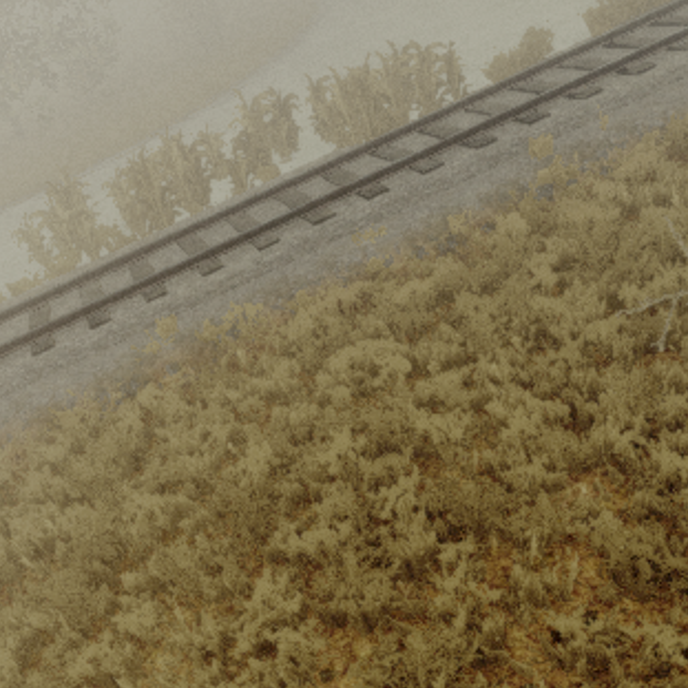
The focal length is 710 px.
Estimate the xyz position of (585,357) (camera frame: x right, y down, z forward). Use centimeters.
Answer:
(231, 17, 738)

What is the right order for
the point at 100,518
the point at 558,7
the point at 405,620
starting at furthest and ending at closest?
the point at 558,7 > the point at 100,518 > the point at 405,620

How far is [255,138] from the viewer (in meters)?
17.4

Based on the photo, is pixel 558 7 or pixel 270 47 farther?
pixel 270 47

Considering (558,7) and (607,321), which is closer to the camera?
(607,321)

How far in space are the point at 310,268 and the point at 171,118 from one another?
724 inches

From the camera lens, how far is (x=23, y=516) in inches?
302

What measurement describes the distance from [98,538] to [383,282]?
545 cm

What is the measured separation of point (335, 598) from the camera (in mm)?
5770

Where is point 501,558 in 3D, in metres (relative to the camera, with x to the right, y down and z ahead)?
(1.32, 1.86, 6.14)

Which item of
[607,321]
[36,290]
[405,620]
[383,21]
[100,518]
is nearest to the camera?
[405,620]

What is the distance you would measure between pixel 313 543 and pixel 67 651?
2412 millimetres

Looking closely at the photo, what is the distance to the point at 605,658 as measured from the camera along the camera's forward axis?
5.08m

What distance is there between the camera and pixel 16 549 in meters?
7.49

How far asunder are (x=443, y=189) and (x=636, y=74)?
3978 millimetres

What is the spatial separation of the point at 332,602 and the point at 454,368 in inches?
125

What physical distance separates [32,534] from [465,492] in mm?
4769

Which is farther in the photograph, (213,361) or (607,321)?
(213,361)

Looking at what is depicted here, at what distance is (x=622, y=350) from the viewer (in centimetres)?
782

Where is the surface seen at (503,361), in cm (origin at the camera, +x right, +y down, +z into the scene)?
(168, 23, 805)

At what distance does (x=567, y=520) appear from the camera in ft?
19.4

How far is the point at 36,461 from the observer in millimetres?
8870

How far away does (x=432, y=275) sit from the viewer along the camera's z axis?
32.9 feet
